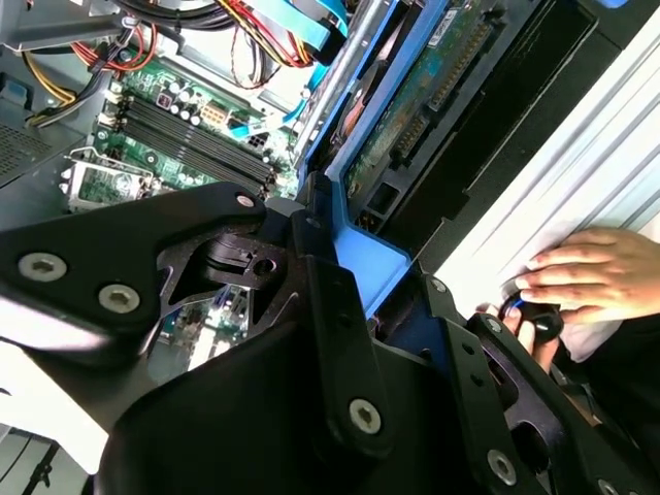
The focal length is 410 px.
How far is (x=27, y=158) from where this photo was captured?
29.7 centimetres

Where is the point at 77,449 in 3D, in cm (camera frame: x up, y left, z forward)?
(-3.3, 4.1, 6.6)

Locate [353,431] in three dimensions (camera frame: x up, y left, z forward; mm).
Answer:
(-28, -4, 61)

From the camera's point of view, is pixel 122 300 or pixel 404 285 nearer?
pixel 122 300

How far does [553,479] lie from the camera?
0.086 m

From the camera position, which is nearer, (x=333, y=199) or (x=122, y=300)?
(x=122, y=300)

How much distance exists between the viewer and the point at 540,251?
1.440ft

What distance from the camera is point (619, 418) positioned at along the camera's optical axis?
0.744 m

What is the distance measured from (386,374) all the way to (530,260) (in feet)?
1.361

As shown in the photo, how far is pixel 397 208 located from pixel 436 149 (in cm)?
2.2

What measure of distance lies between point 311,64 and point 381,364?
262 mm

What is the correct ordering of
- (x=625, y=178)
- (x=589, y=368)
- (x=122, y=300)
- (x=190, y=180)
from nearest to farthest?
1. (x=122, y=300)
2. (x=190, y=180)
3. (x=625, y=178)
4. (x=589, y=368)

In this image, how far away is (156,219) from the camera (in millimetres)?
87

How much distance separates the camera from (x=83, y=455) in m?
0.066

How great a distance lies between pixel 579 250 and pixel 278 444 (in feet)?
1.424

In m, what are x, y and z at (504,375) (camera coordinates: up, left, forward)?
(-0.035, -0.048, 0.109)

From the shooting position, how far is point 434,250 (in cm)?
22.8

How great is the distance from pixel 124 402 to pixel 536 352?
1.547 feet

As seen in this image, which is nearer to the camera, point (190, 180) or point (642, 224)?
point (190, 180)

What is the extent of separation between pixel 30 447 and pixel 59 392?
1685 mm

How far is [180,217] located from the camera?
91 millimetres

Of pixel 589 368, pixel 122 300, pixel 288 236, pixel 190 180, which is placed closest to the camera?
pixel 122 300

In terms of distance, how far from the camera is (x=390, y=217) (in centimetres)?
13.6
